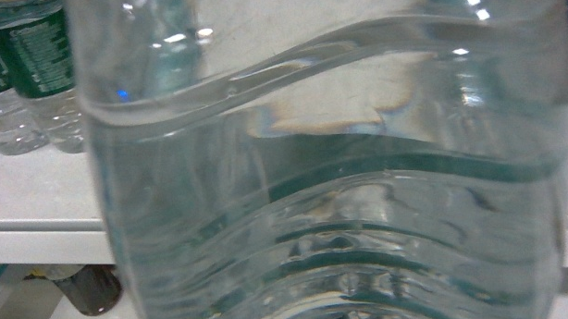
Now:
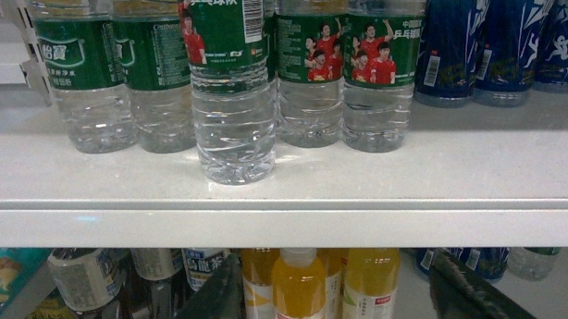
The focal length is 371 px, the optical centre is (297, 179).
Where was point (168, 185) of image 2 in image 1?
[62, 196]
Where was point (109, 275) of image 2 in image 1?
hidden
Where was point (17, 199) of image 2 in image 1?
out of view
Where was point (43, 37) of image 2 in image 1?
out of view
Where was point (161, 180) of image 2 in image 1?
[57, 190]
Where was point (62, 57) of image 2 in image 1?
out of view
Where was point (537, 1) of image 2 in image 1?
out of view
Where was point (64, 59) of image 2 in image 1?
out of view
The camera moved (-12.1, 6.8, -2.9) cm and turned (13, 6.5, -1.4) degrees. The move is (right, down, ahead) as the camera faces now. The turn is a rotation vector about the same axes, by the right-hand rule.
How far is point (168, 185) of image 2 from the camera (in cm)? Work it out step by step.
In image 1: (62, 196)
Lens distortion: small
Corrected for the turn = (62, 196) rotated by (-13, -6.5, 1.4) degrees = (-14, 281)
Disparity in x = -14 - 168 = -182 px
Pixels from centre = -14 - 297 = -311 px
Depth = (focal length * move right - pixels from centre * move ahead) / disparity = (371 * (-12.1) - (-311) * (-2.9)) / (-182) = (-4489.1 - 901.9) / (-182) = -5391 / (-182) = 29.6 cm
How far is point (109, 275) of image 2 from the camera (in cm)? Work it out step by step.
In image 1: hidden, so can't triangulate
Estimated depth ≈ 43.2 cm
